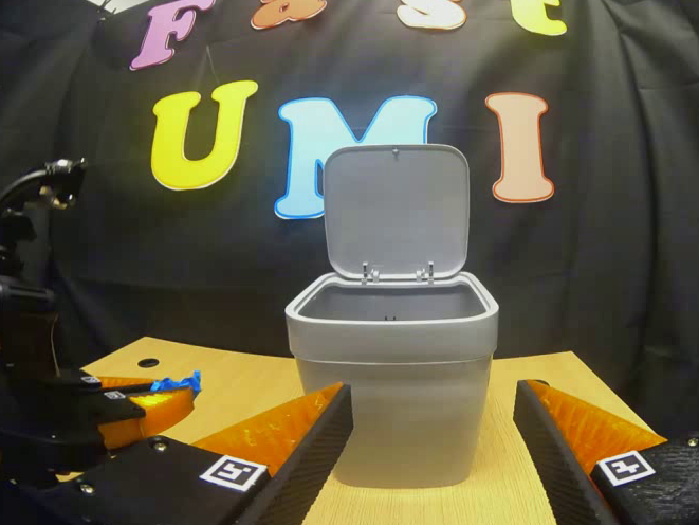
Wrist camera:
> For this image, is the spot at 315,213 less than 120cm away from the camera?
yes
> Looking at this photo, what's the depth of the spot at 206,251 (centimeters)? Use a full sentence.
The spot at 206,251 sits 74.7cm from the camera.
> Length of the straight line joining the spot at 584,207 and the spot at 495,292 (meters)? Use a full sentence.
The straight-line distance between the spot at 584,207 and the spot at 495,292 is 0.318m.
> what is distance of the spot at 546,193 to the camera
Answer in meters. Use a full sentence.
Measured from the camera, the spot at 546,193 is 0.647m away.
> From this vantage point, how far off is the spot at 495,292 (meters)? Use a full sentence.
The distance from the camera to the spot at 495,292 is 0.697m.
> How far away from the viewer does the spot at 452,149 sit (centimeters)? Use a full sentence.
Measured from the camera, the spot at 452,149 is 38.3cm away.
